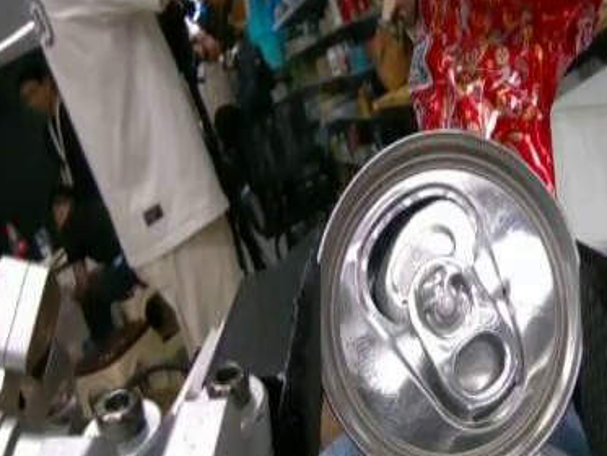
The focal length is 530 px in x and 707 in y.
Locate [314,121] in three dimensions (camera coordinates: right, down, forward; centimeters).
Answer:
(10.2, -61.7, 414.4)

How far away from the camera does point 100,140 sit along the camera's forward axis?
1391 millimetres

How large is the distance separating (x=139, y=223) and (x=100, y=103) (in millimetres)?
237

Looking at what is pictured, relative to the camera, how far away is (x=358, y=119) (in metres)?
3.51

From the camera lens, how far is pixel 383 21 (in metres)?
2.44

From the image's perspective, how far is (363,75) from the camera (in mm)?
3265

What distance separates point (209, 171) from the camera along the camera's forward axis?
4.786 feet

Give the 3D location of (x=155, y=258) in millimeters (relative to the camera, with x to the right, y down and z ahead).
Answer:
(-379, 60, 1439)

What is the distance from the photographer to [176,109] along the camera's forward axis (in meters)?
1.41

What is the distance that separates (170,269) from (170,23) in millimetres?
476

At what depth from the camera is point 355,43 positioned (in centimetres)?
338.9

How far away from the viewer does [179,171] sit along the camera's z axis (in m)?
1.41

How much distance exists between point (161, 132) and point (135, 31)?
0.19 m
